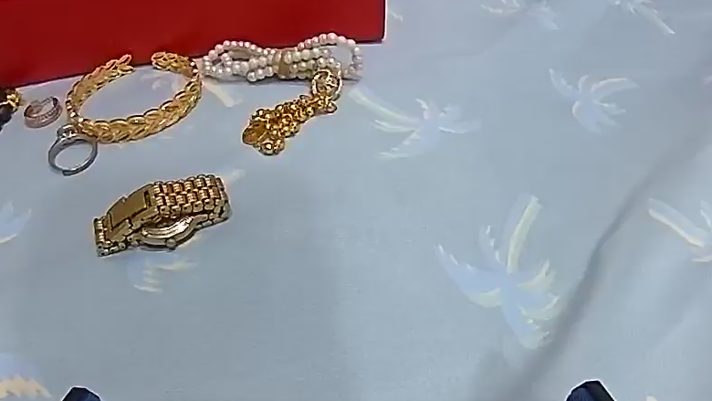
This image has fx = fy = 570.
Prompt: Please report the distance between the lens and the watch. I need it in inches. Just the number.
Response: 6

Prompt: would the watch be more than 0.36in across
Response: yes

